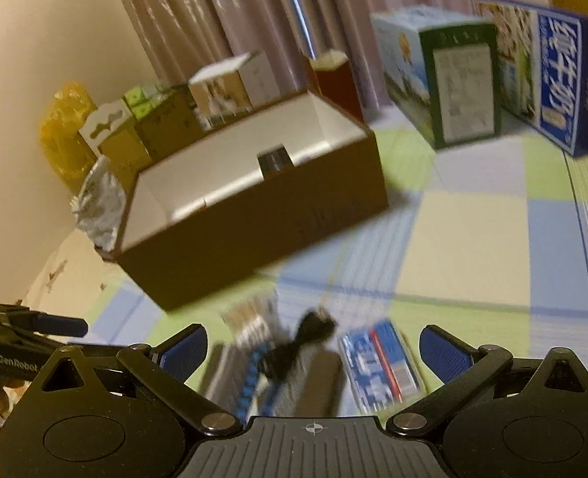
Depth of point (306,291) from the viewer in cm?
37 centimeters
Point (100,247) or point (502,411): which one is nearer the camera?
Point (502,411)
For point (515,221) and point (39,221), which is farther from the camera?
Point (39,221)
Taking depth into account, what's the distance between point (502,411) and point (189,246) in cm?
35 centimeters
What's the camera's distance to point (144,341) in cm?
39 centimeters
